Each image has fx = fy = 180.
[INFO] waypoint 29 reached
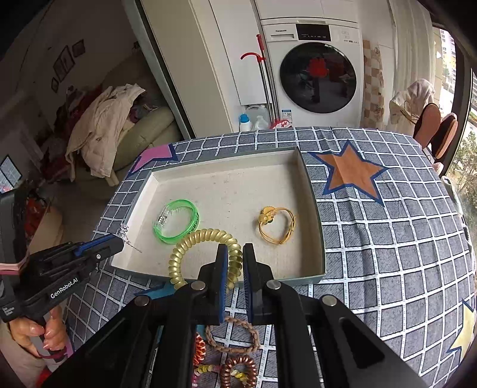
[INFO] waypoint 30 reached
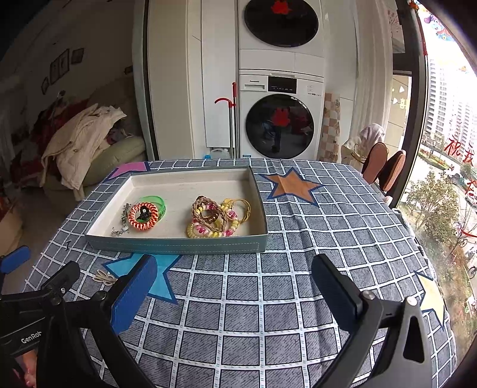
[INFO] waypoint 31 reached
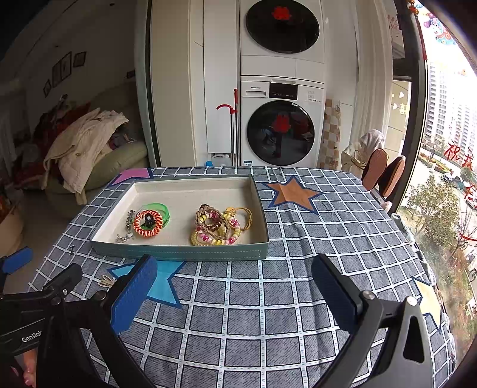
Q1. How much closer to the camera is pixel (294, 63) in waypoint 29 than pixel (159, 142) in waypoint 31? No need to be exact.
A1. 28 centimeters

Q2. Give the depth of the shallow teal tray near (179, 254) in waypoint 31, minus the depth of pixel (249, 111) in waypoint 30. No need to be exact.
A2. -91 centimeters

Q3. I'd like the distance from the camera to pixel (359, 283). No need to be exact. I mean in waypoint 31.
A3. About 20 centimeters

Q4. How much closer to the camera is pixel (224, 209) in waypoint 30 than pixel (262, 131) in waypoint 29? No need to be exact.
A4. 9 centimeters

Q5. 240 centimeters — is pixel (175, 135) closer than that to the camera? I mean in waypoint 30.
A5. Yes

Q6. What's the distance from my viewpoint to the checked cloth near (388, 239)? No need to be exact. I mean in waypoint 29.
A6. About 18 centimeters

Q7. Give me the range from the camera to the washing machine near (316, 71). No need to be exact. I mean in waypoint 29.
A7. About 80 centimeters

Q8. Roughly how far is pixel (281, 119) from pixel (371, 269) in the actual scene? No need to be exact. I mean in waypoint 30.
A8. About 118 centimeters

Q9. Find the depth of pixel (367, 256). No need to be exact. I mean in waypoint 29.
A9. About 17 centimeters

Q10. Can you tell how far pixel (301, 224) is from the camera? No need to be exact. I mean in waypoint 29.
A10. About 23 centimeters

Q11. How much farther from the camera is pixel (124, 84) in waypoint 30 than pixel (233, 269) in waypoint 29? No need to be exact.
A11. 102 centimeters

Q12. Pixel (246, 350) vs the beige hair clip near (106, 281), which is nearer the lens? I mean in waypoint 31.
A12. Pixel (246, 350)

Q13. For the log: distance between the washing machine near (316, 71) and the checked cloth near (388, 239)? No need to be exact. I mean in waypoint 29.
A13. About 108 centimeters

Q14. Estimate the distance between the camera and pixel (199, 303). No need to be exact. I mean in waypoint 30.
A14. About 19 centimeters

